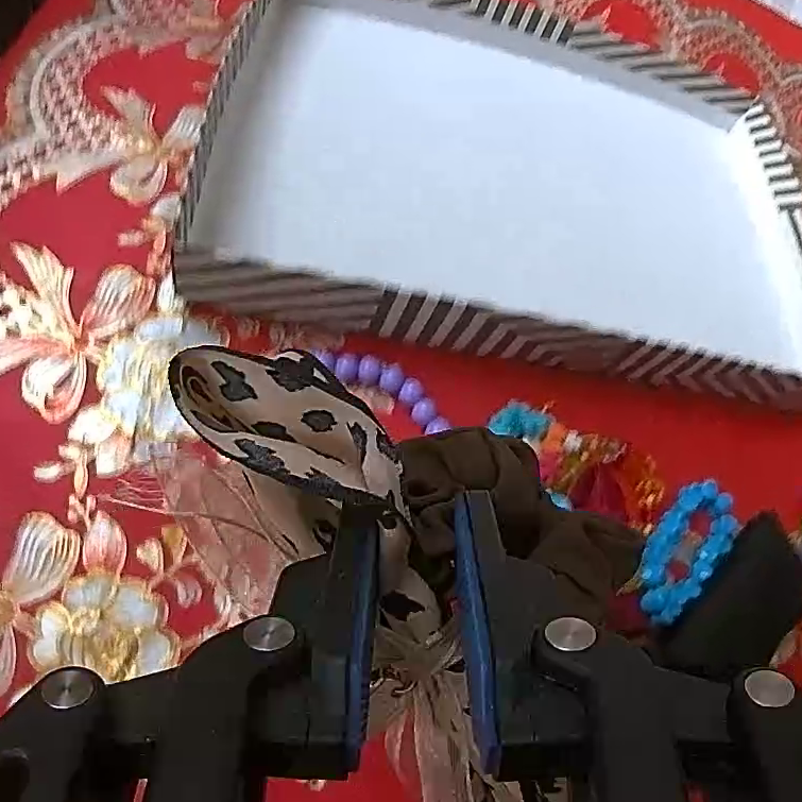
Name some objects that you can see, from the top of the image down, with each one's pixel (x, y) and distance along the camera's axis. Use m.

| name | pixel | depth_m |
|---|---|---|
| multicolored bead bracelet | [353, 370] | 0.249 |
| multicolored bead bracelet | [601, 474] | 0.230 |
| dark brown scrunchie | [593, 555] | 0.135 |
| multicolored bead bracelet | [679, 561] | 0.250 |

